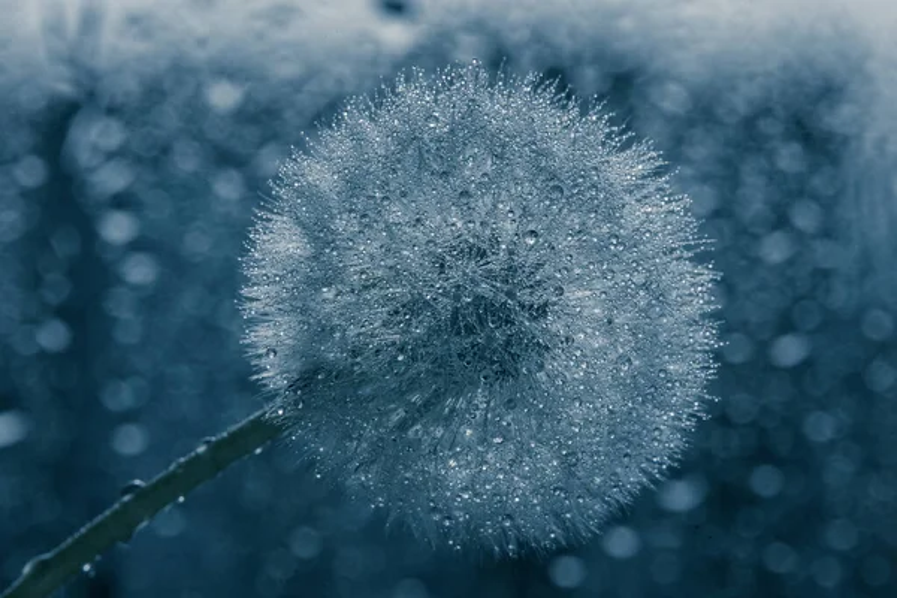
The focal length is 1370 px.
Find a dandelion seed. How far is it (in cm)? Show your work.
Pixel: (482, 311)
Edge pixels: (338, 123), (625, 500)
Size in pixels = sqrt((625 - 338)^2 + (500 - 123)^2) = 474 px
Real size ≈ 4.3 cm
Distance = focal length * real size / size in pixels = 1370 * 4.3 / 474 = 12.4 cm
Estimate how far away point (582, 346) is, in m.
0.124
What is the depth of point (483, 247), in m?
0.126
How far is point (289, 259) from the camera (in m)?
0.127
